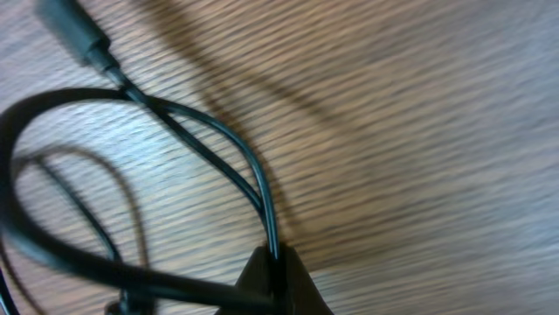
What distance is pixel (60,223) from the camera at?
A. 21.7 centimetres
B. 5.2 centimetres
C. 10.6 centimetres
C
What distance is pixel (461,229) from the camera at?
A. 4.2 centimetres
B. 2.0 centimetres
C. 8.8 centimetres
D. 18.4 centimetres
C
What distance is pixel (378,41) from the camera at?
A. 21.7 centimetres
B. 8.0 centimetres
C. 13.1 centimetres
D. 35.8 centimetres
B
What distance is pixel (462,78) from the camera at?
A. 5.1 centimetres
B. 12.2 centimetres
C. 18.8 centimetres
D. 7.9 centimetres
D
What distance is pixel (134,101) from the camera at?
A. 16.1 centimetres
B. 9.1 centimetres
B
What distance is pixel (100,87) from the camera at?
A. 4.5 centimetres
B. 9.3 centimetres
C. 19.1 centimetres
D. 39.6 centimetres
B
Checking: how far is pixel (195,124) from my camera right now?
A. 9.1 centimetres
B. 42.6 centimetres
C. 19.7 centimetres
A
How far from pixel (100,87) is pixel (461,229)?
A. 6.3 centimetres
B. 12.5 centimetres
B
